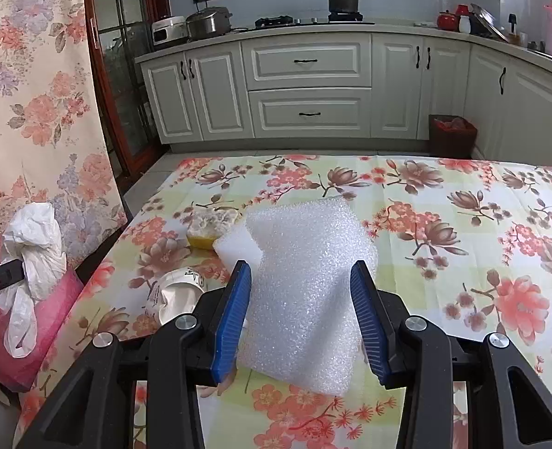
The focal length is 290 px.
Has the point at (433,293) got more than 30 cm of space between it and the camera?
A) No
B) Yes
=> A
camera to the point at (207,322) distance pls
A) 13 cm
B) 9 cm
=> B
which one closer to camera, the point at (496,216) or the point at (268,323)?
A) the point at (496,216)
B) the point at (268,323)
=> B
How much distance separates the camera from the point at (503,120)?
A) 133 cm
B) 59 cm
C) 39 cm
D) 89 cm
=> D
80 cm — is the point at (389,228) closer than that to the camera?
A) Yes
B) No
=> A
